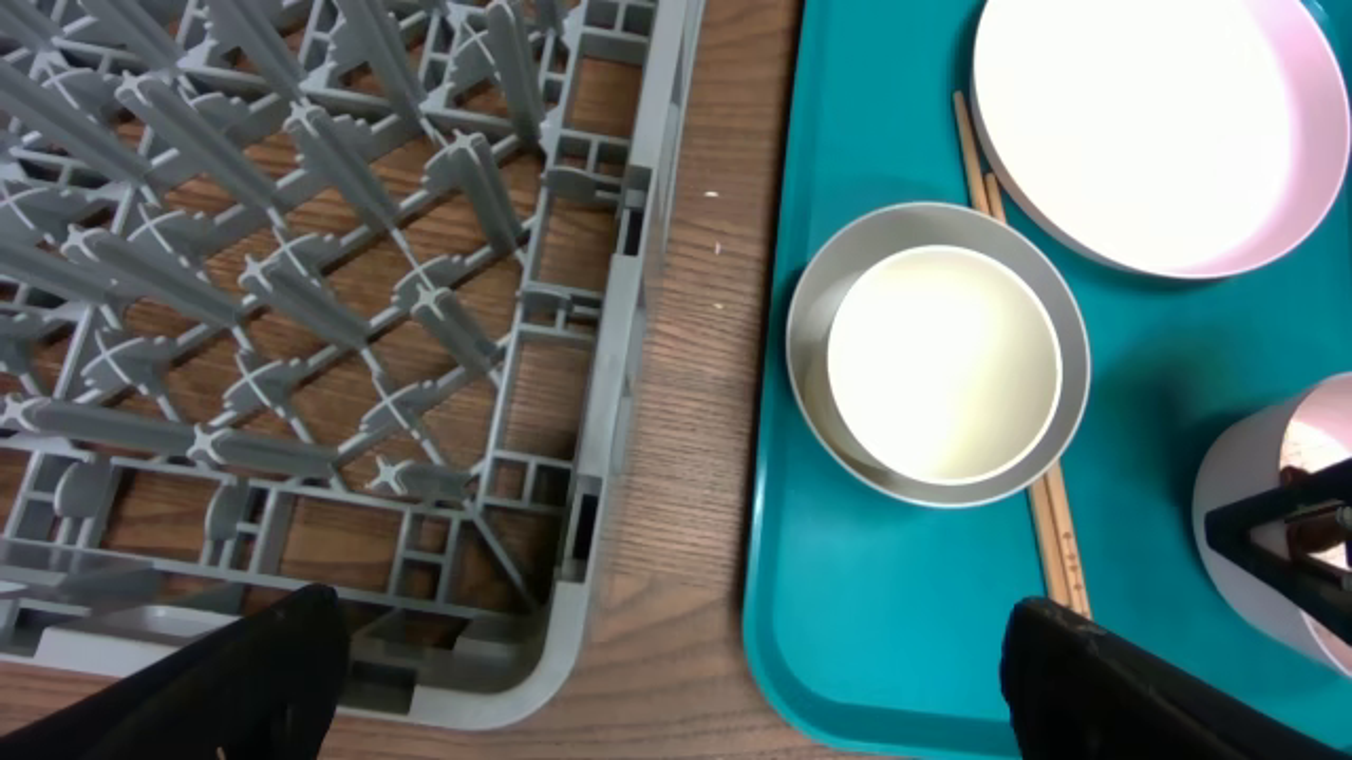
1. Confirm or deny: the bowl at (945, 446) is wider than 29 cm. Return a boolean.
false
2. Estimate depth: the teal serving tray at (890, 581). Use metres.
0.293
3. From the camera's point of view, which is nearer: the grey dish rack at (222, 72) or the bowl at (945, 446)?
bowl
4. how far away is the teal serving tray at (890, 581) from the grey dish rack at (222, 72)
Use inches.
14.1
